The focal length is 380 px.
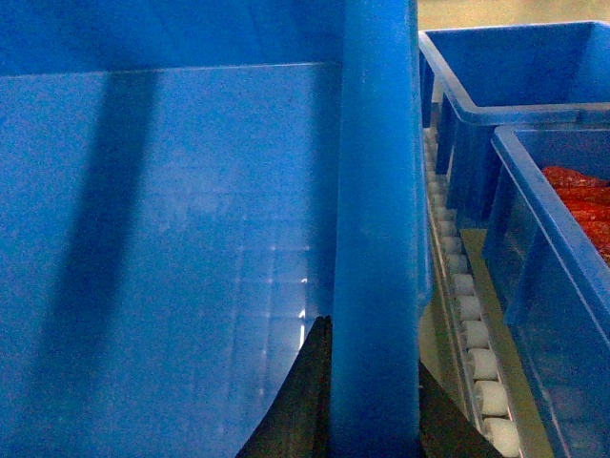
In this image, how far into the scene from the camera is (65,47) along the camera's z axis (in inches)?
11.49

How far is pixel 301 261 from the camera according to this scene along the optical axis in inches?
9.70

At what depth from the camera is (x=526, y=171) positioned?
0.339 m

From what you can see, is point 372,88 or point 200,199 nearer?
point 372,88

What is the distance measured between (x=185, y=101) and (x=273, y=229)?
0.130m

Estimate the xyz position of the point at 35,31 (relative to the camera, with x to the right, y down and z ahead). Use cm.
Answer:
(-20.3, -15.1, 28.0)

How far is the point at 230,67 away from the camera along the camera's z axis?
30.1 centimetres

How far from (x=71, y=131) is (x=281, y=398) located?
0.312m

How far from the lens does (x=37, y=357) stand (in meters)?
0.238

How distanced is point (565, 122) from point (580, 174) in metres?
0.063

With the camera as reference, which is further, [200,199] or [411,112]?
[200,199]

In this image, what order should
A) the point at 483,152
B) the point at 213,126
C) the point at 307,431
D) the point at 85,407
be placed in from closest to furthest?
1. the point at 307,431
2. the point at 85,407
3. the point at 213,126
4. the point at 483,152

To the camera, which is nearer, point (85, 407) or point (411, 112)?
point (411, 112)

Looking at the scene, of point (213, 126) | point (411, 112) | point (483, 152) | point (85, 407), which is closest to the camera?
point (411, 112)

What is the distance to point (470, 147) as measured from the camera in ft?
1.464

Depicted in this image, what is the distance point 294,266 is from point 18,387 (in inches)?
7.28

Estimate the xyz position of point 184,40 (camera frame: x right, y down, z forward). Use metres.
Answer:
(-0.095, -0.146, 0.283)

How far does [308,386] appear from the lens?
0.072 meters

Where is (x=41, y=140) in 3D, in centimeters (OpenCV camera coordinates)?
(-21.1, -7.5, 29.6)

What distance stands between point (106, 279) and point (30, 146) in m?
0.135

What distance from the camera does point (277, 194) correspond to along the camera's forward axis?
0.264m

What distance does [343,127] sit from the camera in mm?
86

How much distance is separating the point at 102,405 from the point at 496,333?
372 millimetres
